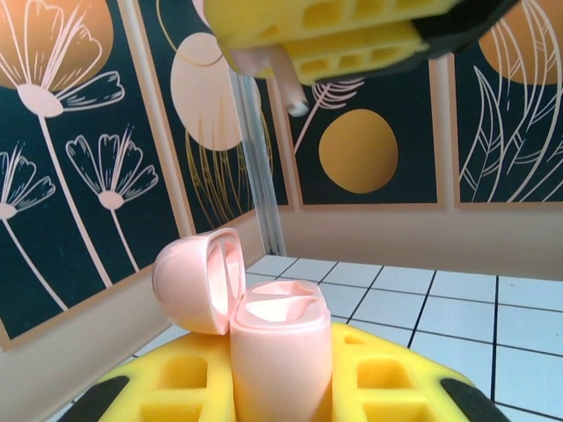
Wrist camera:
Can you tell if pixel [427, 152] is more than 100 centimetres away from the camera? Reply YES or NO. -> NO
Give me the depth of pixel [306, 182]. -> I'd estimate 83.8 centimetres.
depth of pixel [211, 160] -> Maybe 76.6 centimetres.
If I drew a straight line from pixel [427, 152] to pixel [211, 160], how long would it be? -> That's roughly 44.6 centimetres.
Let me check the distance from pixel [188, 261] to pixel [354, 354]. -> Somewhere around 3.8 centimetres.
